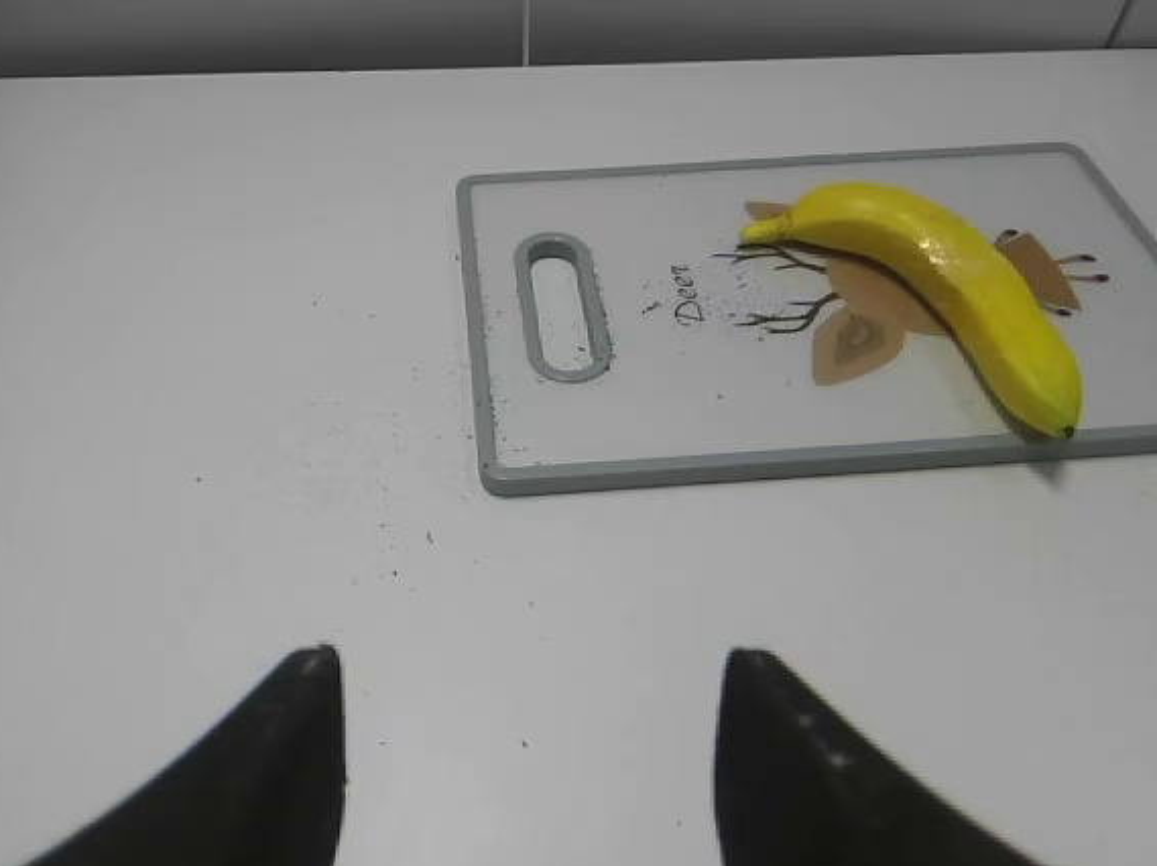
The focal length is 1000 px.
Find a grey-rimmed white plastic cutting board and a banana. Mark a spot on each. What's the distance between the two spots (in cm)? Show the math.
Grey-rimmed white plastic cutting board: at (706, 397), depth ≈ 46.0 cm
Banana: at (887, 224), depth ≈ 49.2 cm
Offset across the image ≈ 12.8 cm
Depth offset = 49.2 - 46.0 = 3.2 cm
Total distance = sqrt(offset across the image^2 + depth offset^2) = sqrt(12.8^2 + 3.2^2) = 13.2 cm
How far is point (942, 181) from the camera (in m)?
0.566
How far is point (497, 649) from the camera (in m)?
0.384
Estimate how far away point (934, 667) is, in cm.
37.9
